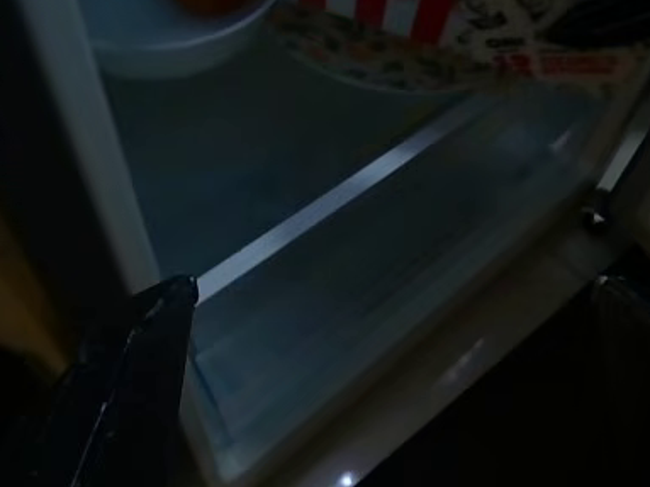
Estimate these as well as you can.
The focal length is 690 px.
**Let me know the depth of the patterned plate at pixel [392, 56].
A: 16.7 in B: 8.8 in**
A: 16.7 in

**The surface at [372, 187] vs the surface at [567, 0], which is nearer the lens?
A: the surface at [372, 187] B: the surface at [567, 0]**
B: the surface at [567, 0]

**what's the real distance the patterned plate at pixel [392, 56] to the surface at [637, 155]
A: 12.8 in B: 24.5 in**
A: 12.8 in

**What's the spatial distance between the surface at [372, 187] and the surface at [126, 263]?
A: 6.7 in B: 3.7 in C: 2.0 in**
A: 6.7 in

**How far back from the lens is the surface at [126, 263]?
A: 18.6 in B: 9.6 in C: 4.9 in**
B: 9.6 in

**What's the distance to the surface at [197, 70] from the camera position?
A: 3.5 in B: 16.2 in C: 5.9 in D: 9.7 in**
B: 16.2 in

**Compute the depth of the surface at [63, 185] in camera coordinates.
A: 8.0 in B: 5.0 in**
A: 8.0 in

